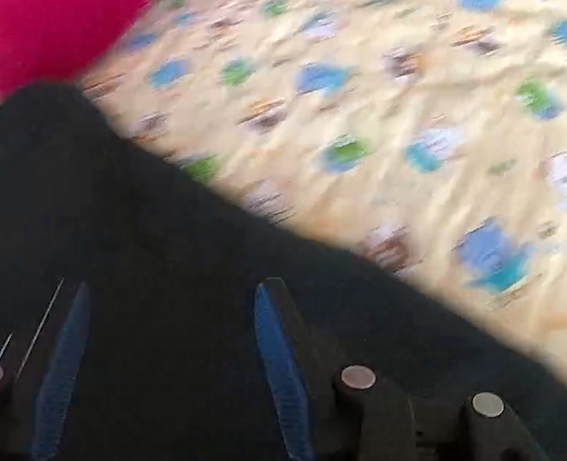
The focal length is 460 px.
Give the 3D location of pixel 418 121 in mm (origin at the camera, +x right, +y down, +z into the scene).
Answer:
(76, -56, 239)

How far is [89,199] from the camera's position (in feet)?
0.791

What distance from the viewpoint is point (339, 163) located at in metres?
0.241

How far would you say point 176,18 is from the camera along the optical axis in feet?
1.258

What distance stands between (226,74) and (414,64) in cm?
13.4

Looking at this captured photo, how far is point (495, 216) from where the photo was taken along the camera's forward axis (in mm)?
198

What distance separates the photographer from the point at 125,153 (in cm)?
26.9

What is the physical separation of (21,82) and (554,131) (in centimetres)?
38.7

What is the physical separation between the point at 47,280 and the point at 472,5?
32.1cm

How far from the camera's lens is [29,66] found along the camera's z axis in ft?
1.037

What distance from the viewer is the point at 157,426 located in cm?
17.3

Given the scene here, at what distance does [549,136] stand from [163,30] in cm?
33.1

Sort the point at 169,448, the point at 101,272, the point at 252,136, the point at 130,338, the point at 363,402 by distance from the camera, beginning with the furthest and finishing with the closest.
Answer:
1. the point at 252,136
2. the point at 101,272
3. the point at 130,338
4. the point at 169,448
5. the point at 363,402

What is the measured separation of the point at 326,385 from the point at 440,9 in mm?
281

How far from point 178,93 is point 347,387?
0.924 ft

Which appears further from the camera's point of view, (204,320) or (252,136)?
(252,136)

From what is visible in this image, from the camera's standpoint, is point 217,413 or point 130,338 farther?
point 130,338

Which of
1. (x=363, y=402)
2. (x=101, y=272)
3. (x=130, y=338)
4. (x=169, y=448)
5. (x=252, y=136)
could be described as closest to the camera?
(x=363, y=402)

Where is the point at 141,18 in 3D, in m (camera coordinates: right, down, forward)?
(-0.136, -0.213, 0.407)

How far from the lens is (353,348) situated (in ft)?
0.580

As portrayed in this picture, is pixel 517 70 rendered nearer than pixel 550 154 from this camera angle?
No

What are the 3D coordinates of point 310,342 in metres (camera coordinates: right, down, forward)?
(0.006, 0.024, 0.095)

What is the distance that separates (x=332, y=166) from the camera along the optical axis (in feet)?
0.790
